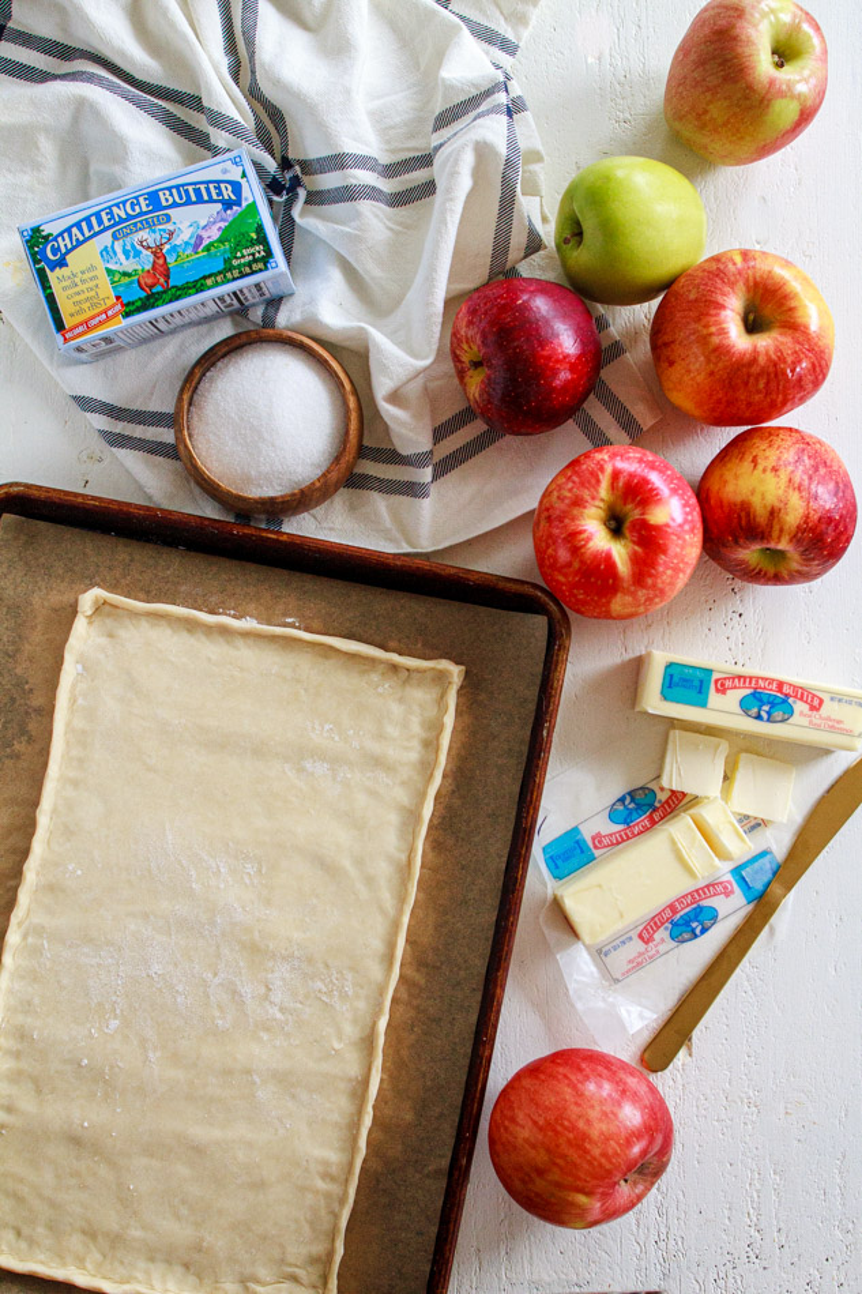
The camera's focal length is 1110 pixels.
measured depth of the green apple at column 628, row 229 (millimetres) ... 522
3D dist the spot at pixel column 112, row 278 to the apple with speckled skin at column 579, row 1138 (millimetres) ... 452
the wooden bowl distance from viewpoint (millimetres) ... 524
depth to the spot at pixel column 546, row 954 (millimetres) ... 568
camera depth of the stick of butter at column 636, row 879 (millimetres) ... 559
